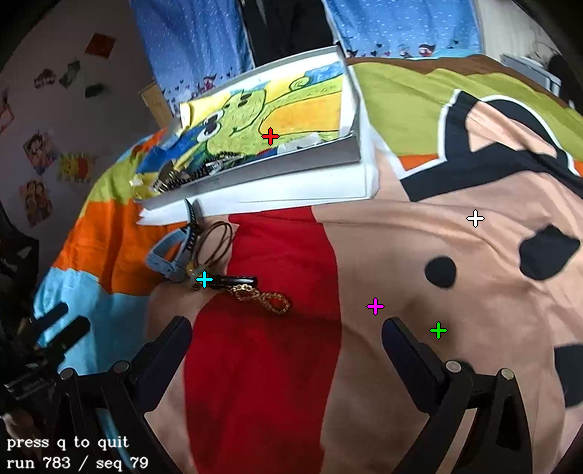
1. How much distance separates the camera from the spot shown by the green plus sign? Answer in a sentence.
Its depth is about 4.6 in.
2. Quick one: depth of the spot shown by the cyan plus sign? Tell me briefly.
8.5 in or so.
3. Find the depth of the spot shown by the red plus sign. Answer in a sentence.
It's 10.6 in away.
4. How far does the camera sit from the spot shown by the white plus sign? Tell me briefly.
5.9 in or so.
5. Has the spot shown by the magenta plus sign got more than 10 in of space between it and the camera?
Nope
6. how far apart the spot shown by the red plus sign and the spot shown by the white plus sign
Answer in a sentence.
It's about 9.8 in.
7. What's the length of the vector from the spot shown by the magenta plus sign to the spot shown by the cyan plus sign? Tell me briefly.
6.4 in or so.
